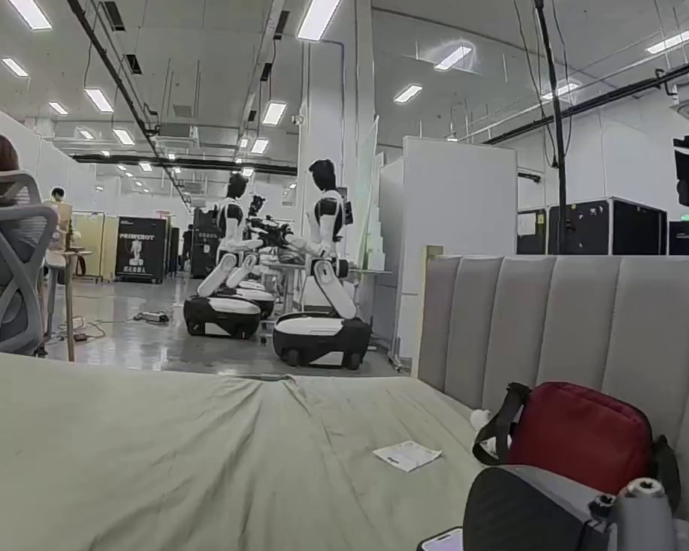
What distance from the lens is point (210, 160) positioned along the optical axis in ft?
23.995

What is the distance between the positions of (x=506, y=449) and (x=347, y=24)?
22.005 feet

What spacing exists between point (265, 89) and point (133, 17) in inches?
103.75

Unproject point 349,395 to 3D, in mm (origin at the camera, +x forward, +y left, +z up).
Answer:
(972, -19, -276)

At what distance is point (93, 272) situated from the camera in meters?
6.255

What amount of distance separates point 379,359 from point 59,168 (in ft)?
20.710

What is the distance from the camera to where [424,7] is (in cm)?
596.1

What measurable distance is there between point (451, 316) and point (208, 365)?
2185 mm

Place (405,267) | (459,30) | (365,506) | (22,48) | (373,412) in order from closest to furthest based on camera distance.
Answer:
(365,506)
(373,412)
(405,267)
(22,48)
(459,30)

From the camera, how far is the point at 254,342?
12.206 ft

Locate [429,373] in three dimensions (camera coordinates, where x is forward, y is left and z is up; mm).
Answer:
(1164, -241, -266)

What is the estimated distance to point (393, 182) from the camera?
12.409 feet

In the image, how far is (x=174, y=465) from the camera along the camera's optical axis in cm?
54.9

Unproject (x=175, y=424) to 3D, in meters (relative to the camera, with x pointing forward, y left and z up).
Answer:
(0.693, 0.290, -0.272)

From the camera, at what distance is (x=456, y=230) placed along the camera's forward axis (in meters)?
3.292

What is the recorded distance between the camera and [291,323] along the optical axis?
121.65 inches

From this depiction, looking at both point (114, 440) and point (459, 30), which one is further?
point (459, 30)

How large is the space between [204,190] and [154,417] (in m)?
7.208

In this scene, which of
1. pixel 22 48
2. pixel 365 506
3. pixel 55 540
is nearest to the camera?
pixel 55 540

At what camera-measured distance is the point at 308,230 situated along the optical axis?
122.74 inches

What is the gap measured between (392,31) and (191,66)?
3558mm

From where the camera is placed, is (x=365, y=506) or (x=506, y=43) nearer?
(x=365, y=506)

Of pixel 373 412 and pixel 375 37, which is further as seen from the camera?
pixel 375 37
